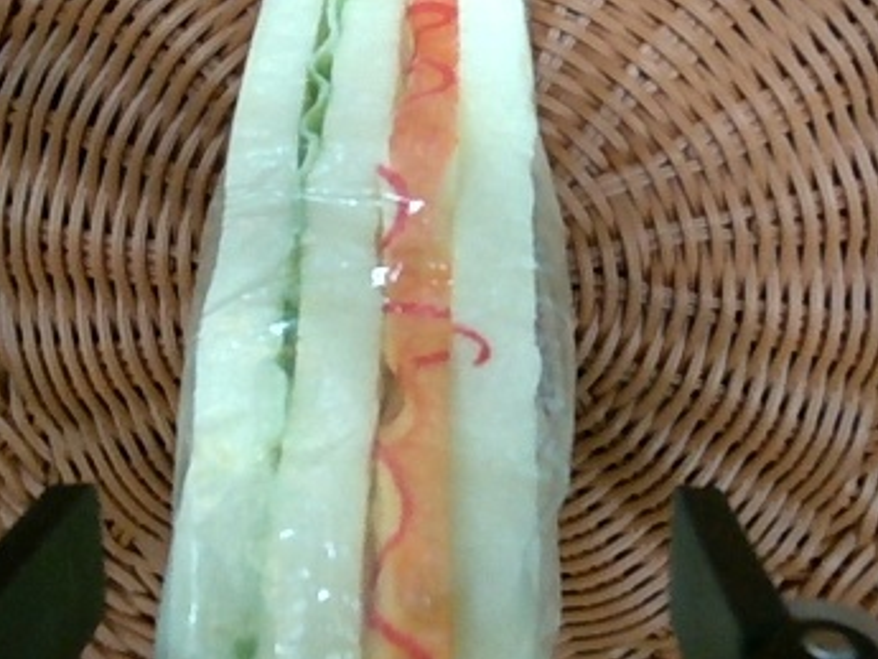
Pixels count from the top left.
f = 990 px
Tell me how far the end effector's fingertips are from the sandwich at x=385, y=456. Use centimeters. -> 3.9
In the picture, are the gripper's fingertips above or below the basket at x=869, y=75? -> below
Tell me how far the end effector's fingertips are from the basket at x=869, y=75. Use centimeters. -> 12.9
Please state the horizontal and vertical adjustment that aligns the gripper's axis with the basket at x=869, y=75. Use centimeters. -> right: 9.6 / up: 6.8
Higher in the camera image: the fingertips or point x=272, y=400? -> point x=272, y=400
